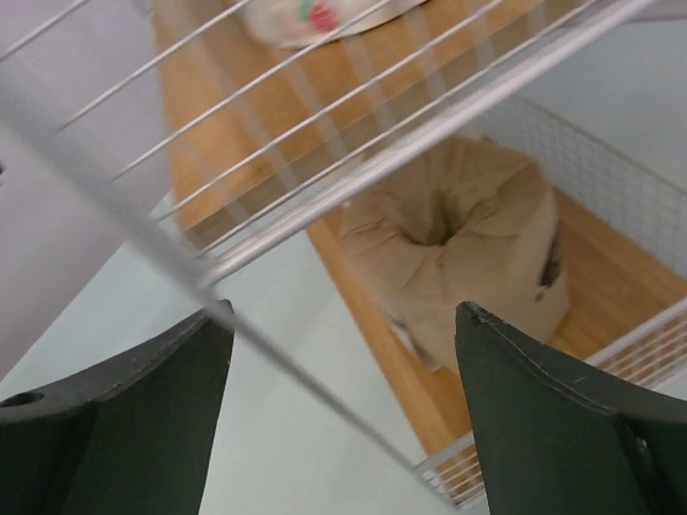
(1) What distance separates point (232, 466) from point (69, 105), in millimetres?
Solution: 501 millimetres
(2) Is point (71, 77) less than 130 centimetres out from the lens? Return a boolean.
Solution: true
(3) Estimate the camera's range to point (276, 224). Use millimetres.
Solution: 118 millimetres
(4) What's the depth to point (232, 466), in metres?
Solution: 0.348 metres
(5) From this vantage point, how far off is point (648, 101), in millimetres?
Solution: 393 millimetres
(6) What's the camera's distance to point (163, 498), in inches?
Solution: 3.8 inches
